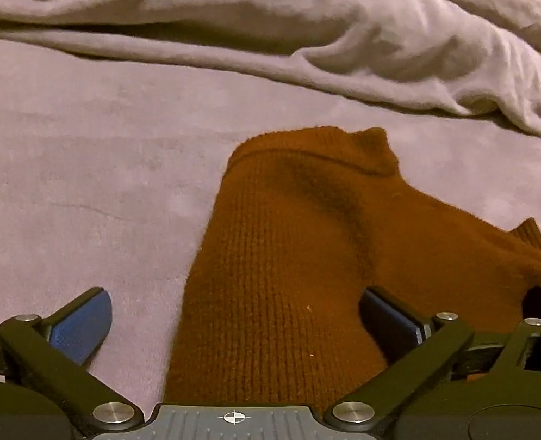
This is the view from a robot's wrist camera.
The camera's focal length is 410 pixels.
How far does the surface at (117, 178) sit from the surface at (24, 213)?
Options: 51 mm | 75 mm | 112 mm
51 mm

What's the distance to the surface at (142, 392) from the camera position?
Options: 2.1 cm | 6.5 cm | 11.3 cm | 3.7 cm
11.3 cm

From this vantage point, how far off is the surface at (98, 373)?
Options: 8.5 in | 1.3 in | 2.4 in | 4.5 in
4.5 in

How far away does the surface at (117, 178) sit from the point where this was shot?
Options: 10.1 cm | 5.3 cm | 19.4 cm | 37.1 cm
19.4 cm

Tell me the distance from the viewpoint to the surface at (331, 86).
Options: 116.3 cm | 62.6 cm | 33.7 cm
33.7 cm

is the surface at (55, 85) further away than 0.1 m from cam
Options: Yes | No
Yes

